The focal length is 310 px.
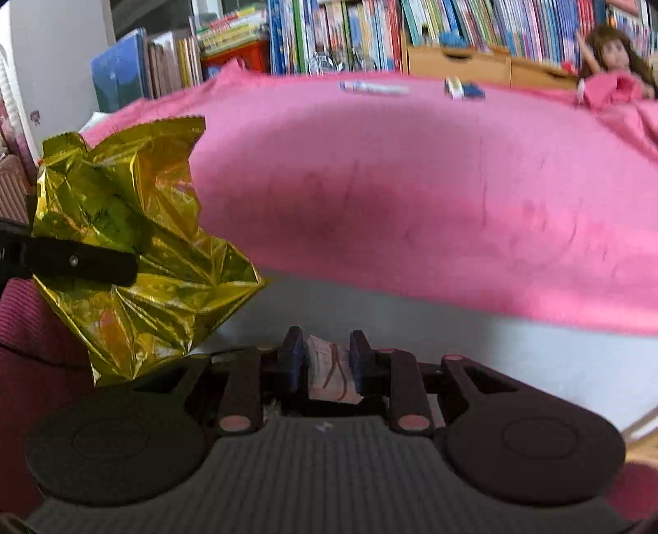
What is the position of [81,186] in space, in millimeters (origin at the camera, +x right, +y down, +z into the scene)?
(-123, -39, 113)

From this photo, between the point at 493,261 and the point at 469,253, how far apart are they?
0.050 ft

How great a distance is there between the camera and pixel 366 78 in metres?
0.566

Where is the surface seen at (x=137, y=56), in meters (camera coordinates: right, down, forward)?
(-0.430, -0.472, 0.474)

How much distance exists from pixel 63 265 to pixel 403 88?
479mm

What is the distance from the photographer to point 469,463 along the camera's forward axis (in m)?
0.041

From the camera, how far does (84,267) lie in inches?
4.61

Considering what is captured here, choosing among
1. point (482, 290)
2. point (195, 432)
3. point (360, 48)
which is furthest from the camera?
point (360, 48)

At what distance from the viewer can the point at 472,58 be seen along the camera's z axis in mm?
508

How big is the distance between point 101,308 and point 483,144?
289 mm

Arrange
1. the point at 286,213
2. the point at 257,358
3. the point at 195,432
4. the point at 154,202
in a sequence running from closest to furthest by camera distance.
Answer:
the point at 195,432
the point at 257,358
the point at 154,202
the point at 286,213

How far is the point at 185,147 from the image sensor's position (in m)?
0.141

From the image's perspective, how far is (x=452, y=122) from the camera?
0.882 feet

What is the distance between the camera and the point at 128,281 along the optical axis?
130 millimetres

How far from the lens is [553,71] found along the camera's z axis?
428 millimetres

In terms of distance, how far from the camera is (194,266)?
14.7 centimetres

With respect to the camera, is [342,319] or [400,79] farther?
[400,79]

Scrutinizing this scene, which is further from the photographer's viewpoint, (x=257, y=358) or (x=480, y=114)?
(x=480, y=114)

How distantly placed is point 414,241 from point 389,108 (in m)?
0.230

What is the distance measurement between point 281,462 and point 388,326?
269 millimetres

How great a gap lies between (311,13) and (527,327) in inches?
31.65

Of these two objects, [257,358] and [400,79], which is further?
[400,79]

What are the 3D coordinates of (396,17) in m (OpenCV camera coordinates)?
(0.157, -0.560, 0.514)
